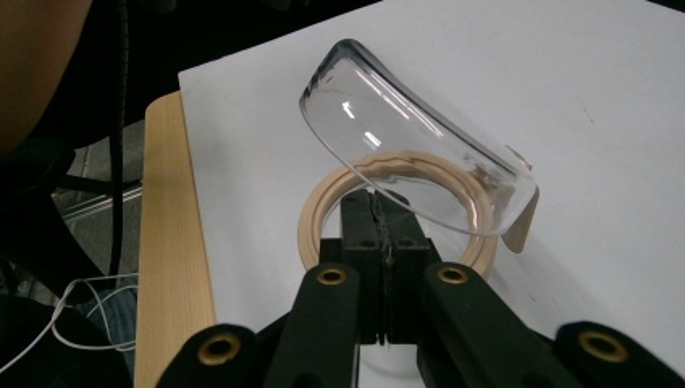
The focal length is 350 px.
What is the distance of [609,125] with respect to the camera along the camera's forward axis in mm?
273

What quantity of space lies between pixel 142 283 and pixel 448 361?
0.259m

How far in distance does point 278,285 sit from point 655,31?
42.1 centimetres

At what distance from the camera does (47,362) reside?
243 mm

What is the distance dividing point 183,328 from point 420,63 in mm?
325

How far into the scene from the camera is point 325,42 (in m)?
0.428

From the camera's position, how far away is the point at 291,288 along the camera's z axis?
0.231 metres

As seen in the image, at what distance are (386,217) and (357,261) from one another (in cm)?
1.8

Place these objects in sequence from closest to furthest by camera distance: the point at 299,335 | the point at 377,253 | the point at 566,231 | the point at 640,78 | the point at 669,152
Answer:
the point at 299,335, the point at 377,253, the point at 566,231, the point at 669,152, the point at 640,78

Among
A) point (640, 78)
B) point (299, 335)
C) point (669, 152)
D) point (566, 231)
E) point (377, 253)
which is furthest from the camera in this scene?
point (640, 78)

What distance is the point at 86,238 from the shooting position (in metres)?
1.009

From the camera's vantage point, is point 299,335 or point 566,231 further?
point 566,231

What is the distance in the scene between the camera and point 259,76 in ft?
1.324

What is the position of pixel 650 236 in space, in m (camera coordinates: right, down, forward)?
(0.187, 0.026, 0.212)

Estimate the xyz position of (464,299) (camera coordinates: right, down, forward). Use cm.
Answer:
(2.1, 1.8, 6.1)

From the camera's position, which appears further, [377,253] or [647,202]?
[647,202]

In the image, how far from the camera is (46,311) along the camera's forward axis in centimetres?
26.5

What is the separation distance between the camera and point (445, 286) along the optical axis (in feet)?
0.211

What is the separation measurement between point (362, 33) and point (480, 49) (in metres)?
0.142

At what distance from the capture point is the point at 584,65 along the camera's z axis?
32.5cm

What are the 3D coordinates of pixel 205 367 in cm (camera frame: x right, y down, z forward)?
(-1.9, 2.4, 4.9)

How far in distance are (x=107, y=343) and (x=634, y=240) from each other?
1.252ft

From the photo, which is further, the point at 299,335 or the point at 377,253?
the point at 377,253
